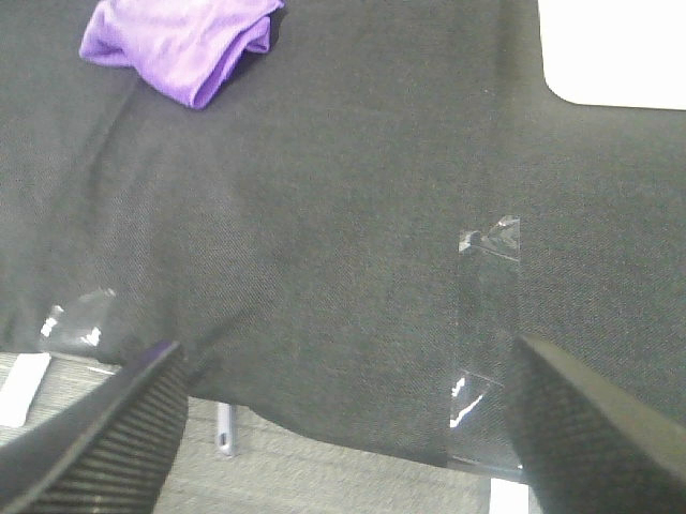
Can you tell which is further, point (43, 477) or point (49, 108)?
point (49, 108)

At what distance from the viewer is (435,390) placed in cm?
36.0

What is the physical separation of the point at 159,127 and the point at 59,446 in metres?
0.450

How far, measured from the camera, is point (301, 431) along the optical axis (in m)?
0.353

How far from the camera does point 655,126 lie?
1.500 feet

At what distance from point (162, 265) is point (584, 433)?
1.233 ft

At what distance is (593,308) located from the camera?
38.2 centimetres

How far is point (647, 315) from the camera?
0.378 m

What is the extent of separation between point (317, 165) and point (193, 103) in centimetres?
13.3

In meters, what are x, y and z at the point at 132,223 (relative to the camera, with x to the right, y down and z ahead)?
(-0.172, -0.012, 0.439)

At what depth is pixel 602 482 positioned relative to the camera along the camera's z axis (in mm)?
84

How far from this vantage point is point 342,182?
1.471 ft

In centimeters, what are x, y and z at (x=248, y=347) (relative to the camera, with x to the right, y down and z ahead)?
(-6.8, 7.8, 38.2)

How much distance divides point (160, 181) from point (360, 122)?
0.594 feet

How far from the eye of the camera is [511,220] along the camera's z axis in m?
0.421

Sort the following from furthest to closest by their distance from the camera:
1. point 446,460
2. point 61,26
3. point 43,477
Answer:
point 61,26
point 446,460
point 43,477

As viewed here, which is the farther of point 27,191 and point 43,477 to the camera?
point 27,191

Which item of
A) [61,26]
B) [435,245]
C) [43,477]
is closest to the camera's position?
[43,477]

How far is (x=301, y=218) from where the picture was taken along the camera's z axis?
433 mm

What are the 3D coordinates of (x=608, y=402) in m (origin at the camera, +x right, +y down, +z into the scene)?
(0.043, 0.026, 0.087)

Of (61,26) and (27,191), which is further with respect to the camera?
(61,26)

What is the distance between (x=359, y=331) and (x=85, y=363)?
0.719 feet

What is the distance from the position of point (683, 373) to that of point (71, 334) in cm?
42.5
